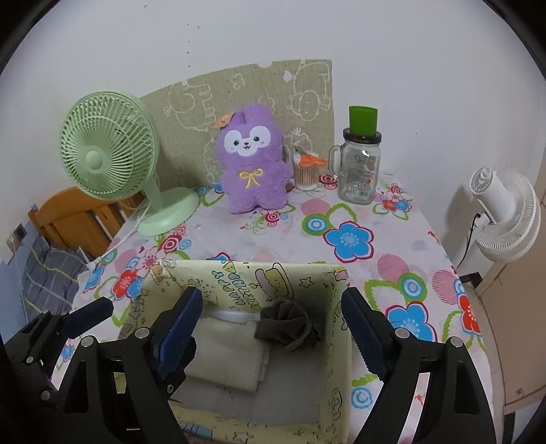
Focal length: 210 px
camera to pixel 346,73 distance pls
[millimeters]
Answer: 333 millimetres
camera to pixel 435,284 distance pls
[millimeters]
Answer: 237 millimetres
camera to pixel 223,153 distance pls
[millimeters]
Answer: 390 millimetres
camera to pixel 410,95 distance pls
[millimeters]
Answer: 335 millimetres
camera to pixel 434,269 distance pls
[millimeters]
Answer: 254 millimetres
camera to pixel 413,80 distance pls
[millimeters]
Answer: 308 millimetres
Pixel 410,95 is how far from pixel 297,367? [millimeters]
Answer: 581 millimetres
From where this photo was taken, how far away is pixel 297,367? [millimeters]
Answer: 193 millimetres
